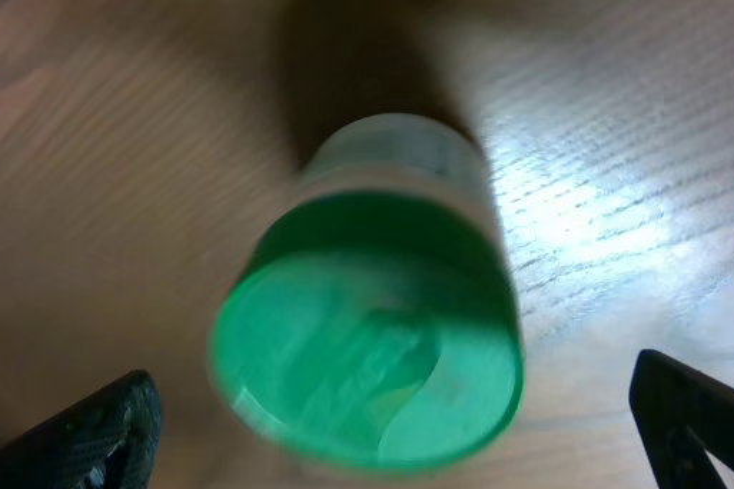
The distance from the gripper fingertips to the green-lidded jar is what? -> 0.013 m
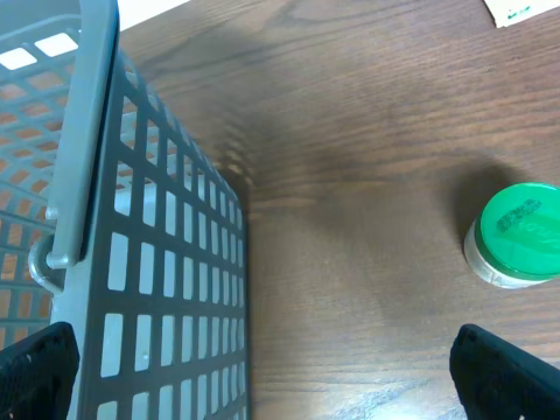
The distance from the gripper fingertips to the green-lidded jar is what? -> 0.237 m
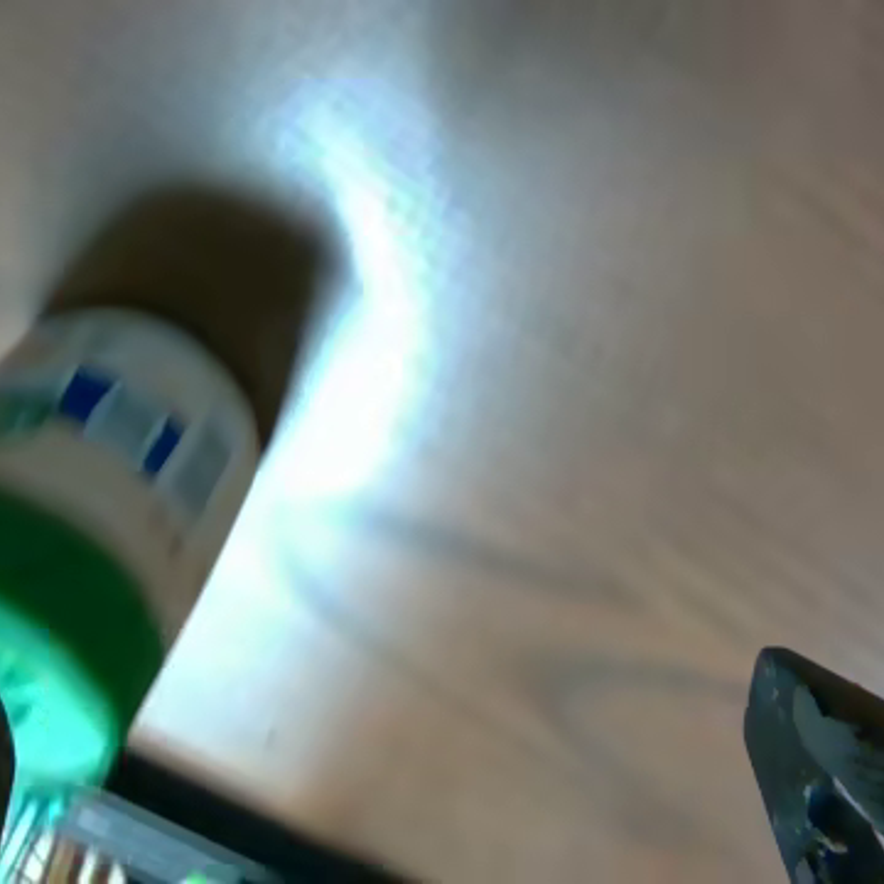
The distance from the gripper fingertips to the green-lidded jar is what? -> 0.068 m
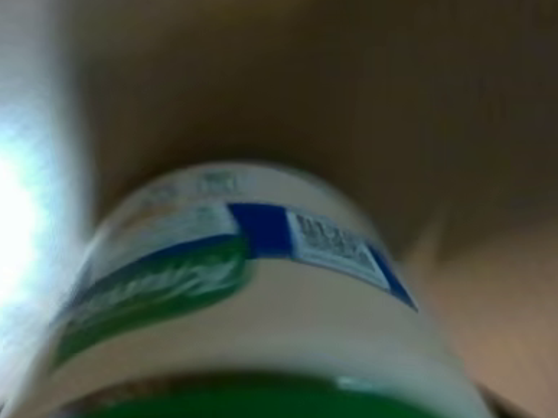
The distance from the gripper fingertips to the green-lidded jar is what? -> 0.043 m
